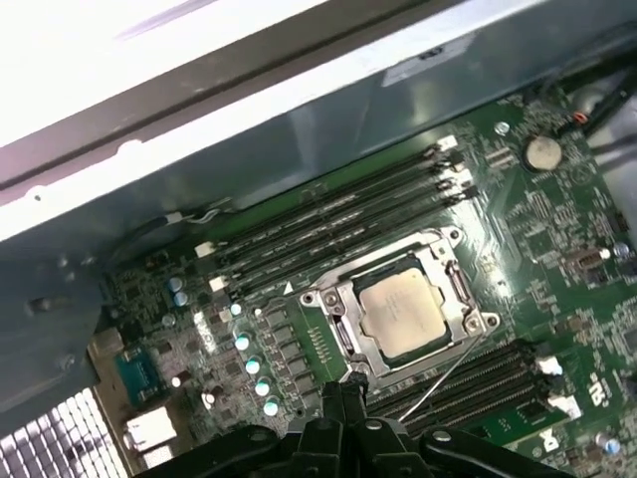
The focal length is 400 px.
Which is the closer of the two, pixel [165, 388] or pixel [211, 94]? pixel [211, 94]
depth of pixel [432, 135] 234 millimetres
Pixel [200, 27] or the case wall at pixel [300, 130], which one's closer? the case wall at pixel [300, 130]
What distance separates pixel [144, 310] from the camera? 238 millimetres
